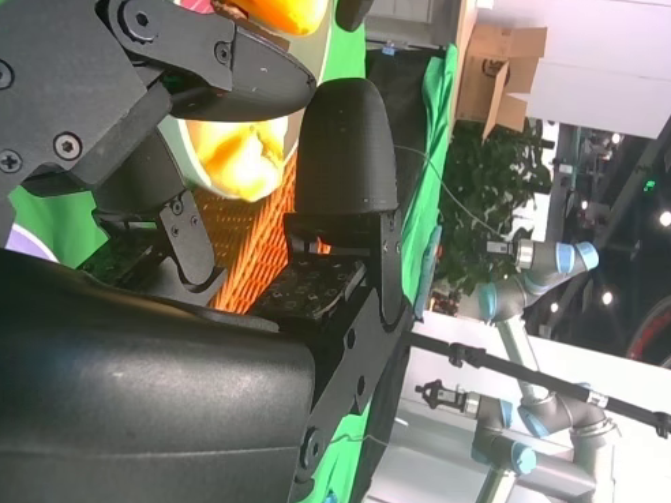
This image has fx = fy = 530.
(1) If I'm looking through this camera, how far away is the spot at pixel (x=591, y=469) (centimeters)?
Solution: about 153 cm
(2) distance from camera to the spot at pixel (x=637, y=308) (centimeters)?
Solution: about 514 cm
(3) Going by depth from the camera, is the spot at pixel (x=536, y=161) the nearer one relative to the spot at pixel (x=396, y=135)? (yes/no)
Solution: no
